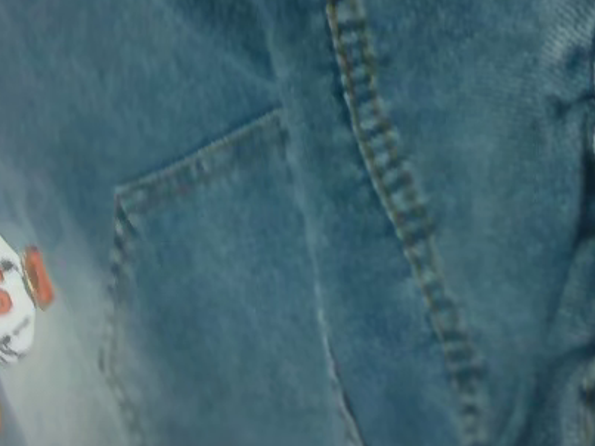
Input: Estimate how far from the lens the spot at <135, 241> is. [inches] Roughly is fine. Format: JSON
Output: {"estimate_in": 11}
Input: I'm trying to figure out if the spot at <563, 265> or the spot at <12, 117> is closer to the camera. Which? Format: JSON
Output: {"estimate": "spot at <563, 265>"}
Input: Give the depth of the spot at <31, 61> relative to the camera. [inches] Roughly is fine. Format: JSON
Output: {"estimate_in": 12}
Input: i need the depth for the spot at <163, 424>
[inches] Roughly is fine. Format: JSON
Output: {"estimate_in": 12}
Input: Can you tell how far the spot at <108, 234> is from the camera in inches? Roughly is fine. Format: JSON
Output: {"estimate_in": 12}
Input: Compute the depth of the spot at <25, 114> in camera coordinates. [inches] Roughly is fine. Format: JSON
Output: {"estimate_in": 12}
